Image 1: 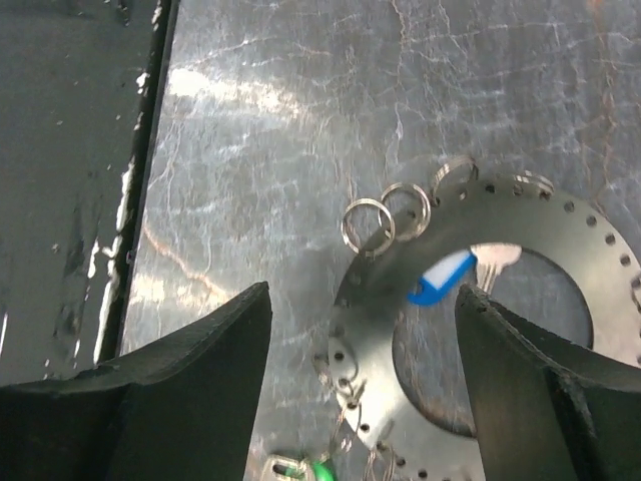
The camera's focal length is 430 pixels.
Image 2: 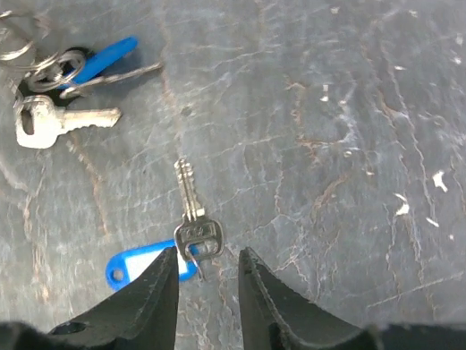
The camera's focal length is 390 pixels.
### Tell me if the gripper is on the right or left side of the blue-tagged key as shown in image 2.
right

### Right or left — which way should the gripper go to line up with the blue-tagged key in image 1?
right

